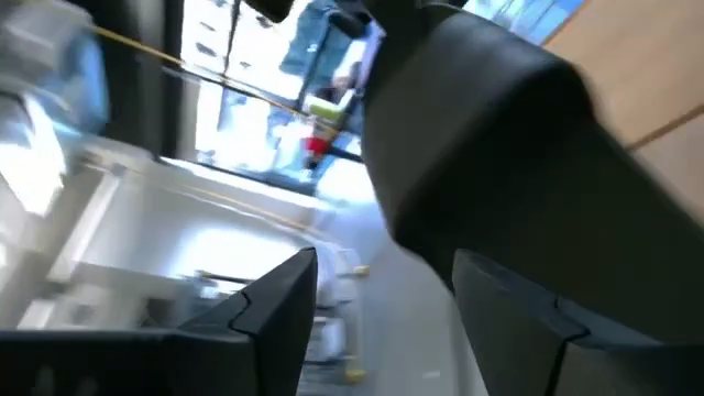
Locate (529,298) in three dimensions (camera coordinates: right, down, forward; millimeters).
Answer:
(35, 20, 71)

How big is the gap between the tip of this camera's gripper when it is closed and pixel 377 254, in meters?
2.986

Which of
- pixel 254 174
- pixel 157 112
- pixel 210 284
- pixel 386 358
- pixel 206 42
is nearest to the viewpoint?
pixel 386 358

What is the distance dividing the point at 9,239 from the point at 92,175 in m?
1.135

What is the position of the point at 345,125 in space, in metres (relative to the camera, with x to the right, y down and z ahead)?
(-0.058, -0.471, 2.217)

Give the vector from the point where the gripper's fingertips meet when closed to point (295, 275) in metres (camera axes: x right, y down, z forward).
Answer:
(-0.024, -0.002, -0.026)

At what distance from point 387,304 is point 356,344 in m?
0.553

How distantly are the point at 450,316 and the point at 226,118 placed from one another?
133.58 inches

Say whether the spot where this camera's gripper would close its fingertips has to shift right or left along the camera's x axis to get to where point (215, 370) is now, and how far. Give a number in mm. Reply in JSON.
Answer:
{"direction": "left", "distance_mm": 28}

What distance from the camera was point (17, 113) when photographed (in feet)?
7.954

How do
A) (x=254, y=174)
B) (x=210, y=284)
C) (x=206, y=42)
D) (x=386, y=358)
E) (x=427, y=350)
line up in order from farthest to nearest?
(x=254, y=174), (x=206, y=42), (x=210, y=284), (x=386, y=358), (x=427, y=350)

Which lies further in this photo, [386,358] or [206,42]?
[206,42]

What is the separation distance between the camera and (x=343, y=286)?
3.561 meters

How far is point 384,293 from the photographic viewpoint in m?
2.779

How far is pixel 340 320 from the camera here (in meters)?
3.097

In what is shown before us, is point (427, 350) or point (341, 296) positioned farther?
point (341, 296)

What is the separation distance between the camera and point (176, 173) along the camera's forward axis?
14.765 ft

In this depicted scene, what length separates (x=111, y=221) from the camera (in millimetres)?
3795

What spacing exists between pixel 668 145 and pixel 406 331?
2254mm

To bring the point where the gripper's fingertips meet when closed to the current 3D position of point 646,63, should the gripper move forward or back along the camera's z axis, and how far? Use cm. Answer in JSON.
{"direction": "forward", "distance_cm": 21.8}

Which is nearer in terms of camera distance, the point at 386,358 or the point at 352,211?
the point at 386,358

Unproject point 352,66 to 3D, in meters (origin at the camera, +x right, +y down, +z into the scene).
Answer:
(-0.017, -0.843, 2.215)

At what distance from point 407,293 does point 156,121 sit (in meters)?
3.503

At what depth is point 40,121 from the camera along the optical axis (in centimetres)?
266.2

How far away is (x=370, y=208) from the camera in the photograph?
3466 mm

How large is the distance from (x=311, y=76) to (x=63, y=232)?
2779 mm

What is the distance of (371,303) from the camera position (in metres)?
2.930
